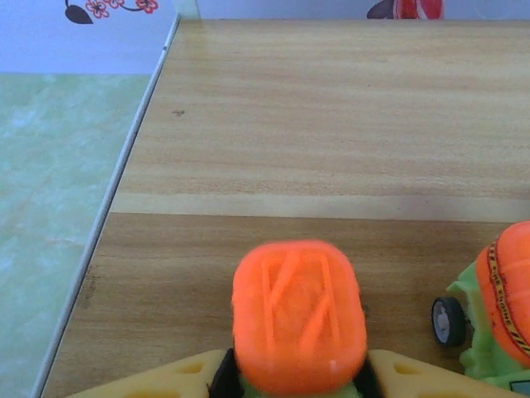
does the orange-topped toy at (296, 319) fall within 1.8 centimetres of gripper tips no
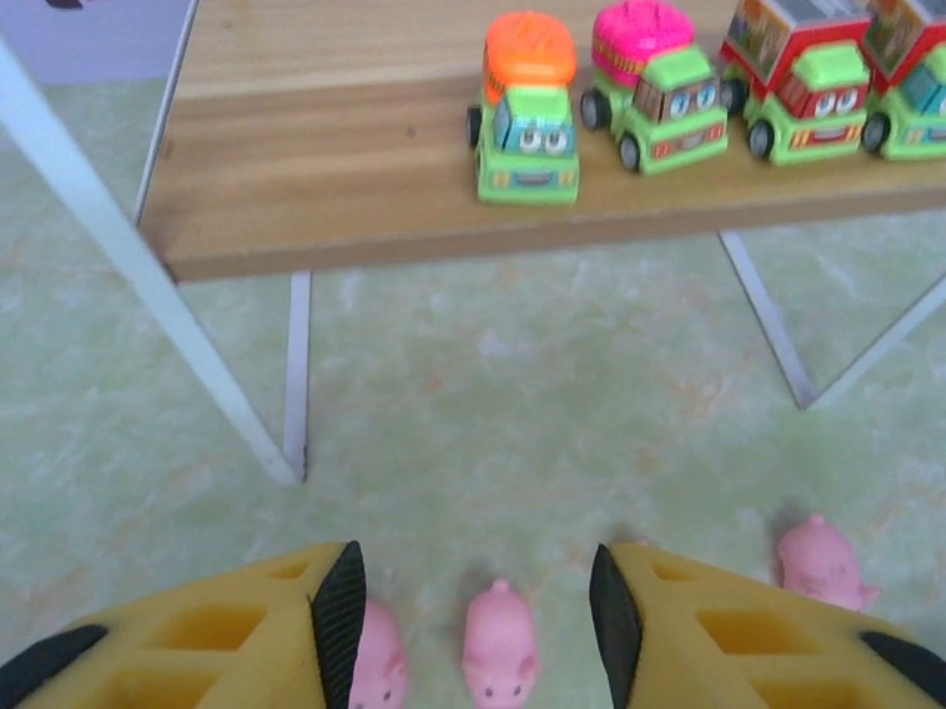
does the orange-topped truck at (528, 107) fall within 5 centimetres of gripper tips no
